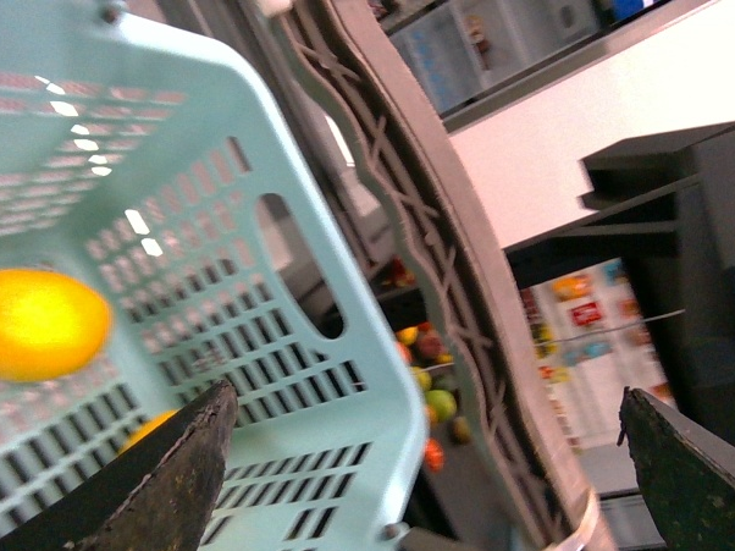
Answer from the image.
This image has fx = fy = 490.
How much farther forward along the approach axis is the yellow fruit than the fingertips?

Close to 15.6 centimeters.

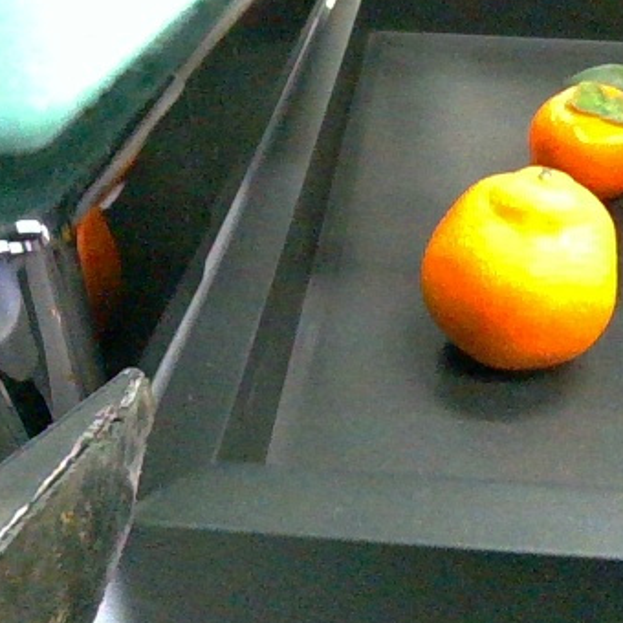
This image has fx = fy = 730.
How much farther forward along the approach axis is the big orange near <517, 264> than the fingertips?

Close to 19.0 centimeters.

